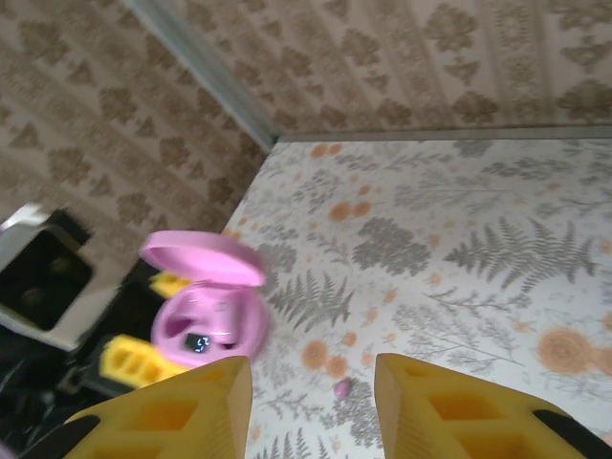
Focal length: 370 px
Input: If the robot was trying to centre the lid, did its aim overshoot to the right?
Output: yes
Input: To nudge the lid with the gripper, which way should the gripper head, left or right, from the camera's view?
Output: left
